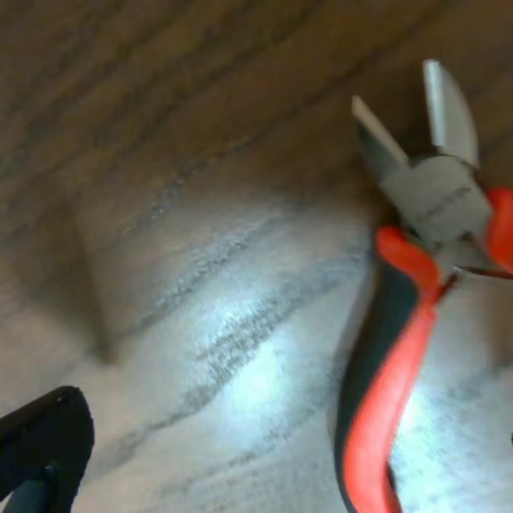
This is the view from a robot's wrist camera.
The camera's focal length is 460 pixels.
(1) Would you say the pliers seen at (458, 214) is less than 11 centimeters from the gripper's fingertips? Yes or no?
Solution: yes
